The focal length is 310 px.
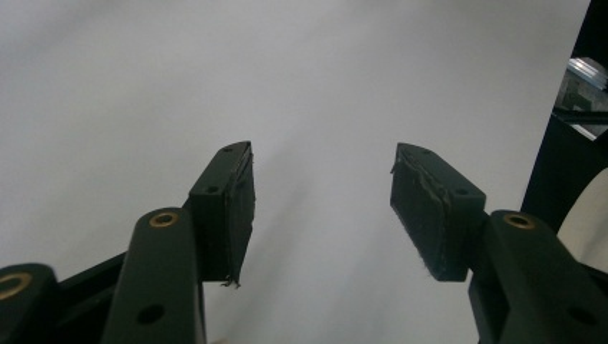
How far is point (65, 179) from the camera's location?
0.14m

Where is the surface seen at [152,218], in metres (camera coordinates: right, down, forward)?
(-0.038, 0.012, 0.078)

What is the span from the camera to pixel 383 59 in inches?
8.75

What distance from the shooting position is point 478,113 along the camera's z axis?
222 millimetres

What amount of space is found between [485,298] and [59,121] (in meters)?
0.19

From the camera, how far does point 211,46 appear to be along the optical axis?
193 millimetres

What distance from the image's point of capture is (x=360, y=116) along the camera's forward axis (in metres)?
0.20

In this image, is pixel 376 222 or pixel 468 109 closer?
pixel 376 222

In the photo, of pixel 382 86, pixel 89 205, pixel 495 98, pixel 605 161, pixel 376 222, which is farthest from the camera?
pixel 605 161

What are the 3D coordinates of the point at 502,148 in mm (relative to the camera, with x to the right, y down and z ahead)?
(138, -17, 215)

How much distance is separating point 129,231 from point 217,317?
56 mm

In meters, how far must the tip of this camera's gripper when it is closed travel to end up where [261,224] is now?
0.07

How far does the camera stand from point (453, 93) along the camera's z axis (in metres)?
0.23

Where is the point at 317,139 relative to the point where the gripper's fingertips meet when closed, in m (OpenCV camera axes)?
(0.003, -0.015, 0.077)

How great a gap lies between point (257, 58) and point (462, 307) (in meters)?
0.19

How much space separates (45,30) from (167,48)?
0.208ft

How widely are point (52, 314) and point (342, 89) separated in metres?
0.18

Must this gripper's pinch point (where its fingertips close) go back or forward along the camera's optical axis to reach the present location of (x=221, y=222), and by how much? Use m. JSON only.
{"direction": "back", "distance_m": 0.028}

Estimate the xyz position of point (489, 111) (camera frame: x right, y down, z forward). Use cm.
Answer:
(13.6, -4.5, 22.6)

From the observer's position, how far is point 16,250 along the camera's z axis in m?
0.13

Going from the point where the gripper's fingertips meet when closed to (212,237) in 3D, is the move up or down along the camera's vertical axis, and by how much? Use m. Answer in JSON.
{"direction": "down", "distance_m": 0.022}

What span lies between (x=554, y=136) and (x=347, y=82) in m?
0.27

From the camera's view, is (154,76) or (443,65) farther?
(443,65)

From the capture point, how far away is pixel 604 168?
1.061ft

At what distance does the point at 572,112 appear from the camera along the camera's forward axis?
114.5 cm

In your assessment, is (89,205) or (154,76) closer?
(89,205)

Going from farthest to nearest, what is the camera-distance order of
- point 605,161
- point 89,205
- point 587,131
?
point 587,131 > point 605,161 > point 89,205
